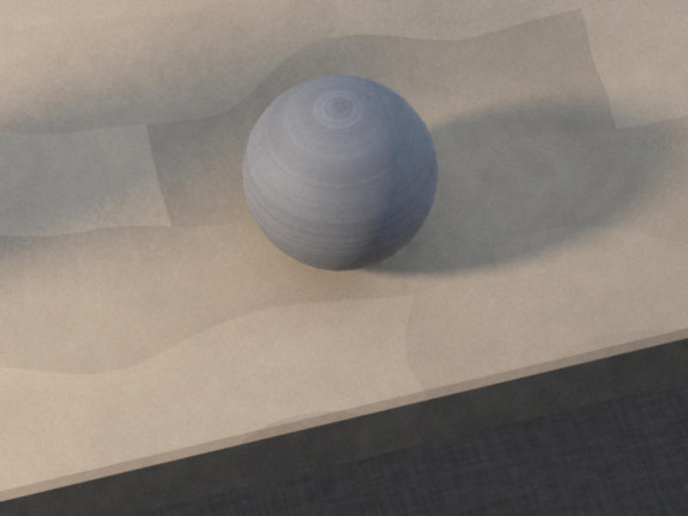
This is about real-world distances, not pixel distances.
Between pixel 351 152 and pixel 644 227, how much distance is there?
105mm

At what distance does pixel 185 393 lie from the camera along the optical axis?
38.7cm

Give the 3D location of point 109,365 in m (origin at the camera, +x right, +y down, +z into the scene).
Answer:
(-0.067, 0.031, 0.393)

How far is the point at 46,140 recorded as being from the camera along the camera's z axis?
444 millimetres

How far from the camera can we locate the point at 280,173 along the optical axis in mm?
374

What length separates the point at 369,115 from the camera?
1.226ft

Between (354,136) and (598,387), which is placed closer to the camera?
(354,136)

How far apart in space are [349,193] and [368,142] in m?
0.015

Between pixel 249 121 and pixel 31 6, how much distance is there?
0.097 metres

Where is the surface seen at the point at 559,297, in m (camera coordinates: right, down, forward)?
(0.064, 0.012, 0.404)

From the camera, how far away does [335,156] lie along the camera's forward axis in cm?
36.8

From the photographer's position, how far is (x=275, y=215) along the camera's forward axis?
0.379 m

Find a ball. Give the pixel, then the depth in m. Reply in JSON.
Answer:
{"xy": [340, 173], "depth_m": 0.369}

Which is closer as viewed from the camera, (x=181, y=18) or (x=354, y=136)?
(x=354, y=136)

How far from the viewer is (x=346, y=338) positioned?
0.397 metres

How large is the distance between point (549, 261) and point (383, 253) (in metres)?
0.057

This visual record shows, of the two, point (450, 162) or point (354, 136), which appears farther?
point (450, 162)

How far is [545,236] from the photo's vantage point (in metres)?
0.417
